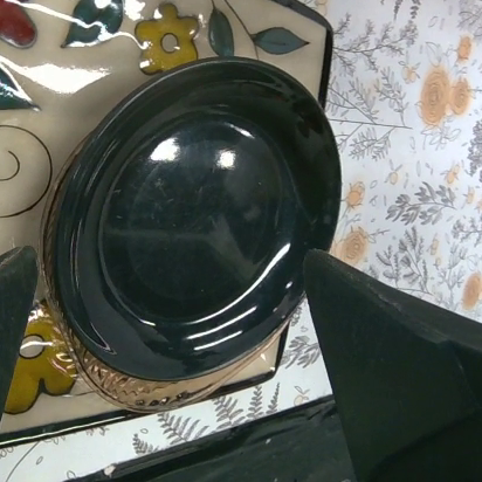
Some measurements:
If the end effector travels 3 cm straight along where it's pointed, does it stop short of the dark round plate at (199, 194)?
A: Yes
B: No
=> A
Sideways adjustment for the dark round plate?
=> Right: 1.2 cm.
